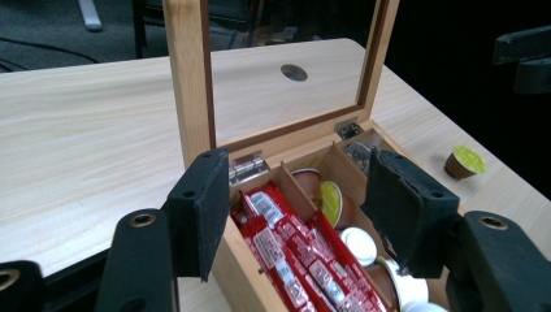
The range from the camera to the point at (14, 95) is 30.6 centimeters.
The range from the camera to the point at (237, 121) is 22.8 centimeters.
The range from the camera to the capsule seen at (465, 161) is 41.0 centimeters.
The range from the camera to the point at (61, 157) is 27.6 centimeters.
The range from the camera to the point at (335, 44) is 26.0 centimeters.
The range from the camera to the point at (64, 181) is 26.2 centimeters.
